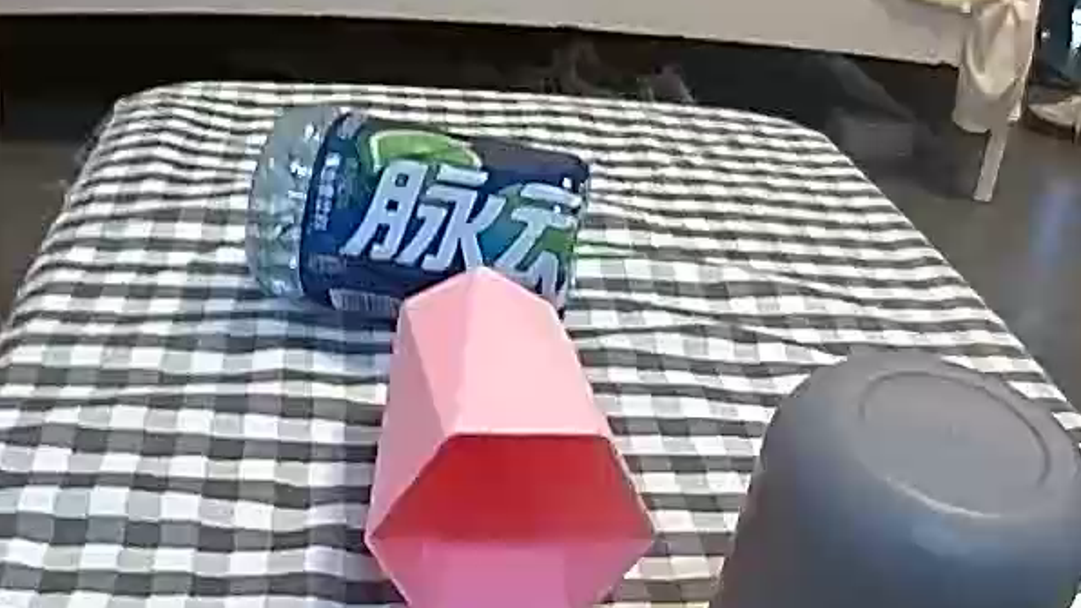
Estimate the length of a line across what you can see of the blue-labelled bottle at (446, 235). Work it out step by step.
True size: about 11.1 cm
Edge pixels: (249, 196), (575, 262)
Size in pixels = sqrt((575 - 249)^2 + (262 - 196)^2) = 333 px
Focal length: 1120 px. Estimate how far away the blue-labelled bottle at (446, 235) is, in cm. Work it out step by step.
Distance = focal length * true size / size in pixels = 1120 * 11.1 / 333 = 37.3 cm
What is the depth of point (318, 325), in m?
0.391
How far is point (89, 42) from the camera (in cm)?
192.8
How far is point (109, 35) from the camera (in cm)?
193.5
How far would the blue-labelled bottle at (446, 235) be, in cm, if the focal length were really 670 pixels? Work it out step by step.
Distance = focal length * true size / size in pixels = 670 * 11.1 / 333 = 22.3 cm
